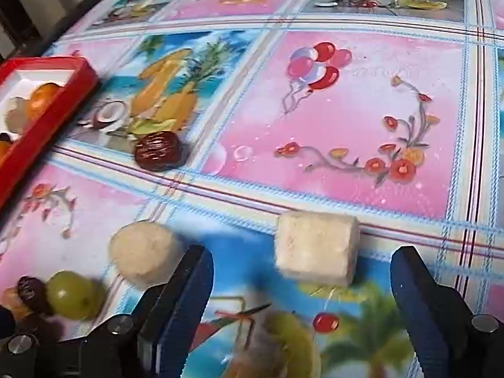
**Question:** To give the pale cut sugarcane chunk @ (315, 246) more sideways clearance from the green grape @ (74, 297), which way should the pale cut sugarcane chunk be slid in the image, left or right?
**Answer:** right

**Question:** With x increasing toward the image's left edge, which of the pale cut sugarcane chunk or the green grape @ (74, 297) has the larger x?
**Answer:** the green grape

